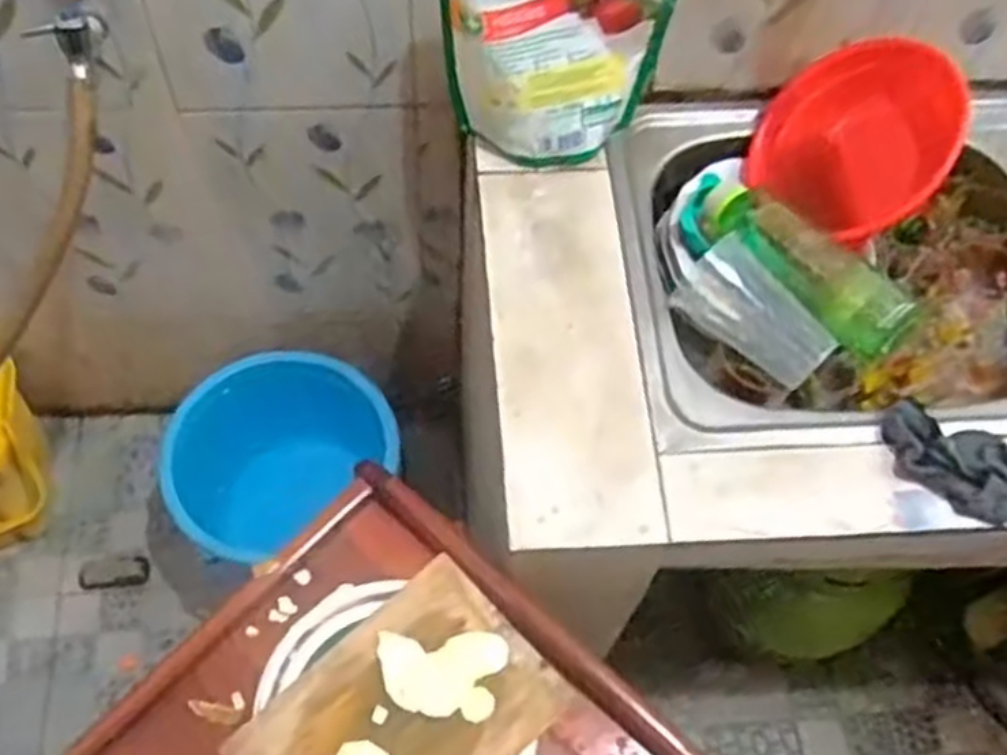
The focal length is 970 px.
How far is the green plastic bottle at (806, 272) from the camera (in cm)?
89.5
